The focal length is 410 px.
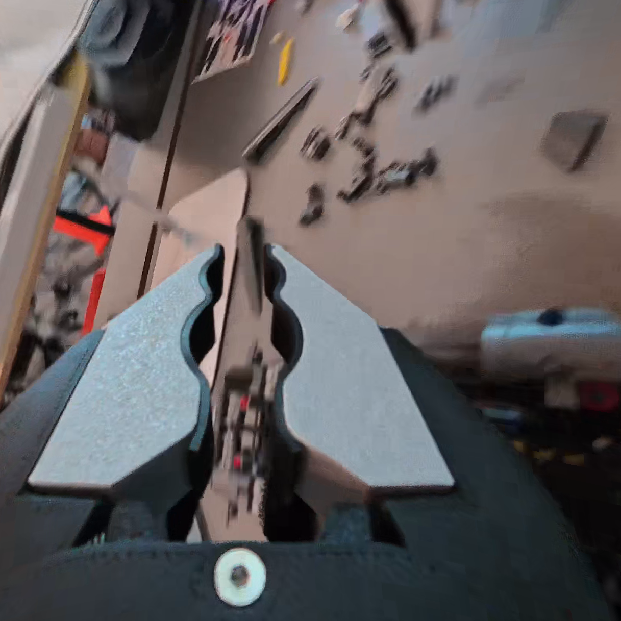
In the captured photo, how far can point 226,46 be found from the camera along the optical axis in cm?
48.7

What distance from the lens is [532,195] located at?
206 millimetres

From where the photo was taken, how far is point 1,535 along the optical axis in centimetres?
5.2

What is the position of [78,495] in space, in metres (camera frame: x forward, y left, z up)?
(0.058, 0.035, -0.028)

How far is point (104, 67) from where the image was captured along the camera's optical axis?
20.98 inches

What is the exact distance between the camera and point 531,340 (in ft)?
0.486

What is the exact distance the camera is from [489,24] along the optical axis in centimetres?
24.1

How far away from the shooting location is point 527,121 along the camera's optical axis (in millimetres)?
215

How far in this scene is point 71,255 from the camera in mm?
3926

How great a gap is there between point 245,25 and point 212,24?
0.113 m

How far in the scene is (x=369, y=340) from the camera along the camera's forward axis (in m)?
0.095

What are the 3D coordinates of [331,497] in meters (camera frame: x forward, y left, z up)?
(0.070, -0.002, -0.030)

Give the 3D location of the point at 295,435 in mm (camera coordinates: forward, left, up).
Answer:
(72, 3, -21)
